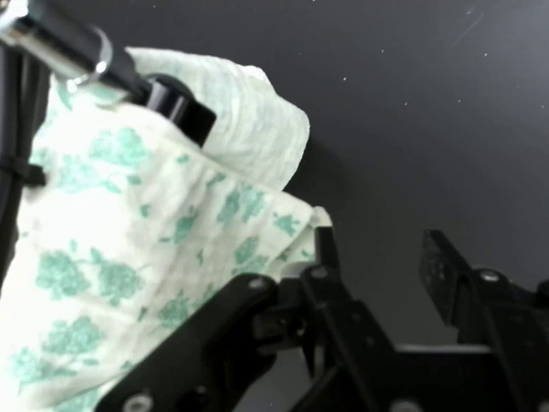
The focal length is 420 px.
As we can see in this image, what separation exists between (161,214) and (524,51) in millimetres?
256

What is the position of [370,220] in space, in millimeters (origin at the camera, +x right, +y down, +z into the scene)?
(73, 11, 314)

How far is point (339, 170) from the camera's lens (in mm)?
312

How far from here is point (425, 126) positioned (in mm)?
288

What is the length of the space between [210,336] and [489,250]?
262mm

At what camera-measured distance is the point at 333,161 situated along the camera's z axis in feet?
1.024

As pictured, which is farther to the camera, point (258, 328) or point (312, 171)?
point (312, 171)

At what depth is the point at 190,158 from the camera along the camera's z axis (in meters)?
0.128

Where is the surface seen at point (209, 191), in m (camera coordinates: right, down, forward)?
(-0.021, -0.005, 0.138)

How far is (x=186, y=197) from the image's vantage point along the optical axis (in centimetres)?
13.2

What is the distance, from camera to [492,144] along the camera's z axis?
0.914ft

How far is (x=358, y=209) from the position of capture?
1.033 ft

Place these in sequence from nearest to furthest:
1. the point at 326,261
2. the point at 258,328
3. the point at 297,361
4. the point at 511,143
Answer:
1. the point at 258,328
2. the point at 326,261
3. the point at 511,143
4. the point at 297,361

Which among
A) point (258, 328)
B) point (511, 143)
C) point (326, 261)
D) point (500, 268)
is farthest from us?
point (500, 268)

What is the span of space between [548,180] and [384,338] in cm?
25.0

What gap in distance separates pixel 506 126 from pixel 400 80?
7.8 centimetres

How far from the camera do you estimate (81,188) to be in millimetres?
124

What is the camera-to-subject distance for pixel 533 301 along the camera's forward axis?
117 millimetres

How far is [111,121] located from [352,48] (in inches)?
8.50

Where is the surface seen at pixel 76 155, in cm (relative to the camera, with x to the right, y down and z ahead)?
(-5.5, -1.4, 12.3)

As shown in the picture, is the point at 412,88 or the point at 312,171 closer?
the point at 412,88

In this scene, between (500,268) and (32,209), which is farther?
(500,268)

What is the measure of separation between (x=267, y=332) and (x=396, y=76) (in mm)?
228
